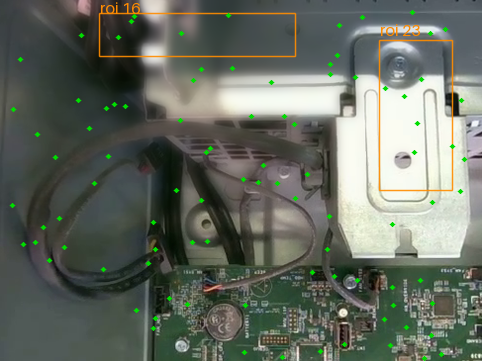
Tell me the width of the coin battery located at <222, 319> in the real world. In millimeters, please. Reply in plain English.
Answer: 21 mm wide.
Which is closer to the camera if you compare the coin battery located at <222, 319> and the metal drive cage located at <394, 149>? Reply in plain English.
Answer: The metal drive cage, it seems.
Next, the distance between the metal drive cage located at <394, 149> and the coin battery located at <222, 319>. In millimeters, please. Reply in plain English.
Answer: Approximately 131 mm.
